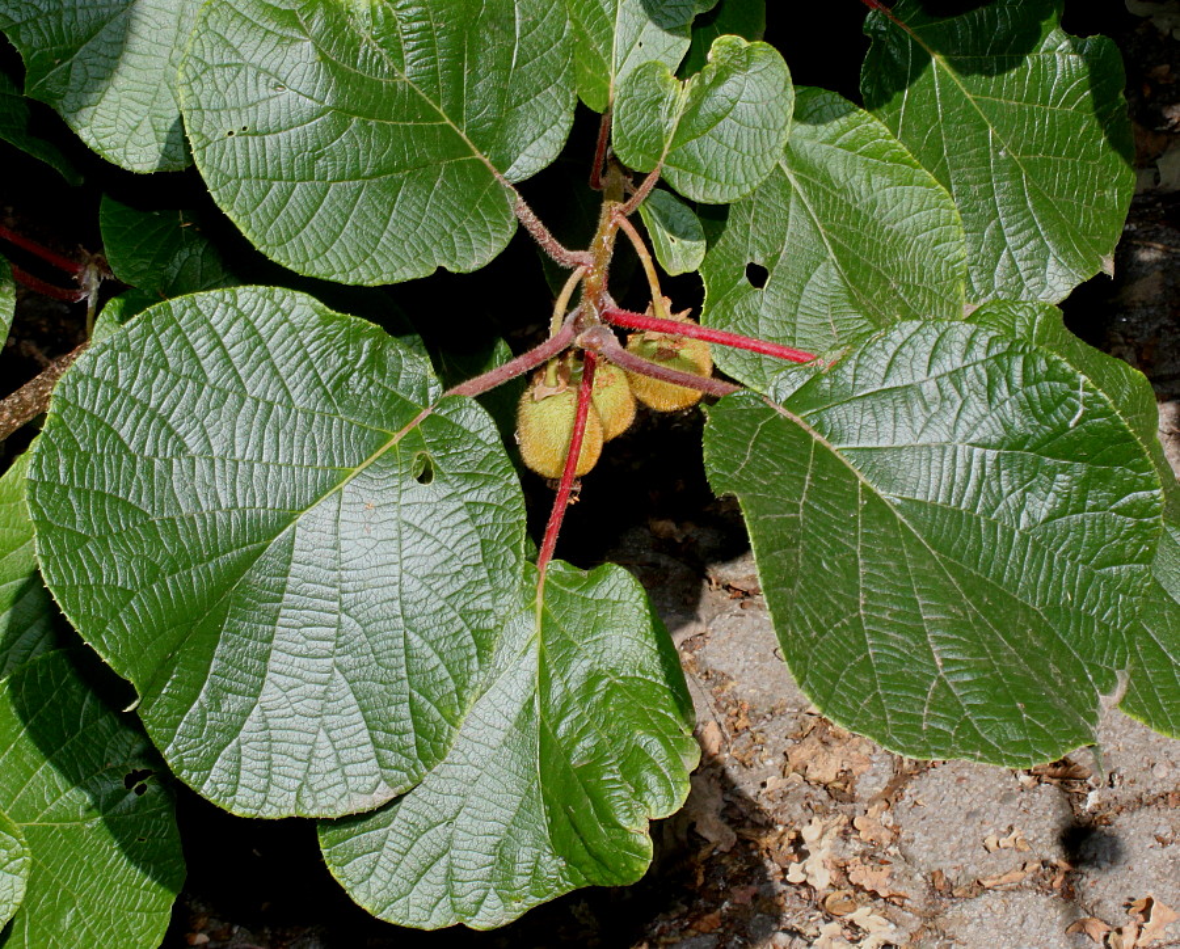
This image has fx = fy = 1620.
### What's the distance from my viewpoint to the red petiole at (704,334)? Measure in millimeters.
511 mm

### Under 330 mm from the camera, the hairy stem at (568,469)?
no

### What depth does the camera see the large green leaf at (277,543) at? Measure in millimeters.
474 mm

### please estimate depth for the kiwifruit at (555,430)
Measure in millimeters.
522 mm

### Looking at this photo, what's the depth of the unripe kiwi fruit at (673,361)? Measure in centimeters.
53.3 cm

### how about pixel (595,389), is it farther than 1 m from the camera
no

